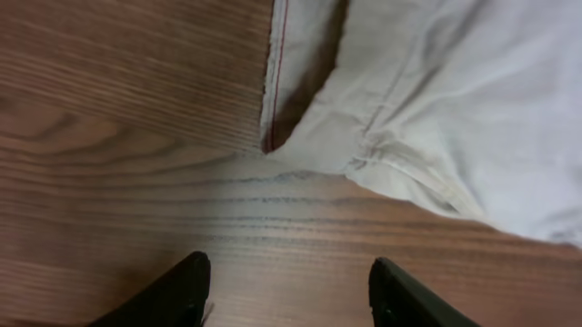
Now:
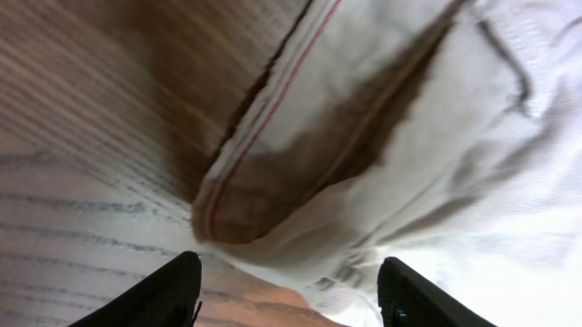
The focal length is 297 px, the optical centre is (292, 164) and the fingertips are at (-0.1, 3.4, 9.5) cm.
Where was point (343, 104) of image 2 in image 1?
[321, 44]
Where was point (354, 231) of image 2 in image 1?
[355, 118]
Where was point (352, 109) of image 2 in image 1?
[325, 45]
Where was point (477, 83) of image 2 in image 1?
out of view
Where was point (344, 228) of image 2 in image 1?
[342, 117]
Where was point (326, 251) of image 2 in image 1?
[340, 138]
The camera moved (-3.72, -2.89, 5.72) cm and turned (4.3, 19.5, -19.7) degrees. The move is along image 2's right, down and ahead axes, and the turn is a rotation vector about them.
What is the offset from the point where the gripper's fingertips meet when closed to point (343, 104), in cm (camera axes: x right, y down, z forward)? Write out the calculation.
In image 1: (321, 44)
Lens distortion: small
Corrected for the turn = (321, 44) rotated by (-4.3, -19.5, 19.7) degrees = (256, 68)
Shift in x = 256 - 343 = -87 px
Pixels from centre = 256 - 292 = -36 px
Depth = (focal length × move right - pixels from centre × move ahead) / shift = (297 × (-3.72) - (-36) × 5.72) / (-87) = (-1104.84 - (-205.92)) / (-87) = -898.92 / (-87) = 10.3 cm
Right of the camera = (x - centre x) × depth / focal length = (343 - 292) × 10.3 / 297 = 1.8 cm
Down from the camera = (y - centre y) × depth / focal length = (104 - 164) × 10.3 / 297 = -2.1 cm
From the fingertips = (right, down, depth) - fingertips = (1.8, -2.1, 10.3) - (-0.1, 3.4, 9.5) = (1.9, -5.5, 0.8) cm
Is that point where the fingertips would close? no
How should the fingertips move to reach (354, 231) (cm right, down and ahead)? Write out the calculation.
In image 1: (355, 118)
Lens distortion: small
Corrected for the turn = (355, 118) rotated by (-4.3, -19.5, 19.7) degrees = (262, 147)
Shift in x = 262 - 354 = -92 px
Pixels from centre = 262 - 292 = -30 px
Depth = (focal length × move right - pixels from centre × move ahead) / shift = (297 × (-3.72) - (-30) × 5.72) / (-92) = (-1104.84 - (-171.6)) / (-92) = -933.24 / (-92) = 10.1 cm
Right of the camera = (x - centre x) × depth / focal length = (354 - 292) × 10.1 / 297 = 2.1 cm
Down from the camera = (y - centre y) × depth / focal length = (231 - 164) × 10.1 / 297 = 2.3 cm
From the fingertips = (right, down, depth) - fingertips = (2.1, 2.3, 10.1) - (-0.1, 3.4, 9.5) = (2.2, -1.1, 0.6) cm
Is that point where the fingertips would close? maybe
